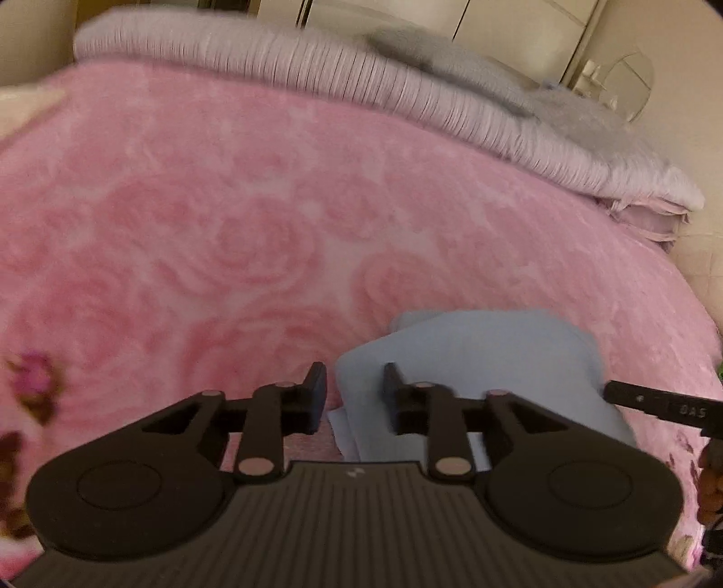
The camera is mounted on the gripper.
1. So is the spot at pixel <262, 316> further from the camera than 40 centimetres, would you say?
No
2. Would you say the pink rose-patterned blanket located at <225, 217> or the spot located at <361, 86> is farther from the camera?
spot located at <361, 86>
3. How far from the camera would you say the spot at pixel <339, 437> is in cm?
15.5
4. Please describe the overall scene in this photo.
A black gripper is in the foreground, above a bed spread with a pink, rose-patterned cover. A piece of pale blue-grey fabric lies bunched up near the gripper, and a long, pale, ribbed roll runs along the far side of the bed. Part of another black device is visible at the right edge.
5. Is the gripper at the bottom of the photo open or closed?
It appears to be open.
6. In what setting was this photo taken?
The photo appears to have been taken in a bedroom, over a bed.
